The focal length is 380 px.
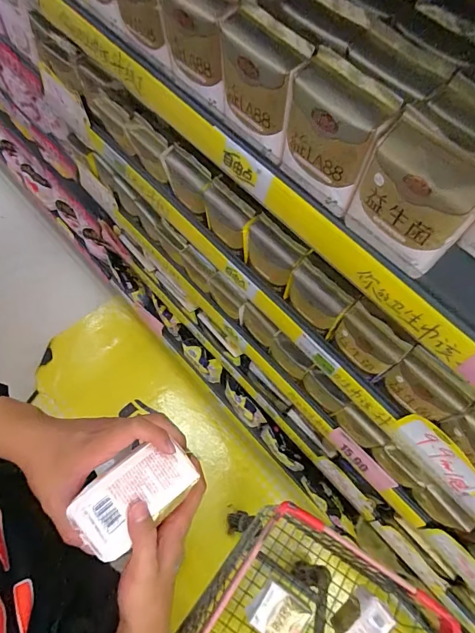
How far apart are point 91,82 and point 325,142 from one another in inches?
20.51

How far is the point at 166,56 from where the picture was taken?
436 millimetres

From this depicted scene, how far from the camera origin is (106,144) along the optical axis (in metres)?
0.743

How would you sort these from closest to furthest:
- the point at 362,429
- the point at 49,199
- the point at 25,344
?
the point at 362,429 → the point at 49,199 → the point at 25,344

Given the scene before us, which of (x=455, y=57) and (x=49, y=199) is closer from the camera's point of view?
(x=455, y=57)

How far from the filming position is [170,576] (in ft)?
1.167

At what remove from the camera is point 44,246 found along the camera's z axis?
1.726 meters

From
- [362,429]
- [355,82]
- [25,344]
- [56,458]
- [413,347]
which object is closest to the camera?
[355,82]

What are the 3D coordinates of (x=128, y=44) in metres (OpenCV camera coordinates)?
(-0.137, -0.342, 0.475)

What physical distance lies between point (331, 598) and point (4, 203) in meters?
1.935

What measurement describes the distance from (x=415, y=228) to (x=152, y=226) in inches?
25.94

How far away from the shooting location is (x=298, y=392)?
0.803 meters

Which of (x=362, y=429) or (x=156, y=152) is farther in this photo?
(x=362, y=429)

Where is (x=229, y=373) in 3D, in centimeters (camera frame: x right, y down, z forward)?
(-2.4, 16.9, 110.9)

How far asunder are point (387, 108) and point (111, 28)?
1.272 feet

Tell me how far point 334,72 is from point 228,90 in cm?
11.9

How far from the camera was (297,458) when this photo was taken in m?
1.060

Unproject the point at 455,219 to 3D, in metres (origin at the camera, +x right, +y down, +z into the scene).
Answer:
(0.165, -0.074, 0.285)

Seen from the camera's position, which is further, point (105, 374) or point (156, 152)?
point (105, 374)

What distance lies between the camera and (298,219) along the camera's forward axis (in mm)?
437

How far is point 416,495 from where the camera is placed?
0.680 m

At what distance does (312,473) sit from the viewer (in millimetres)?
1056

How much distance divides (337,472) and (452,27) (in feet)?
2.881
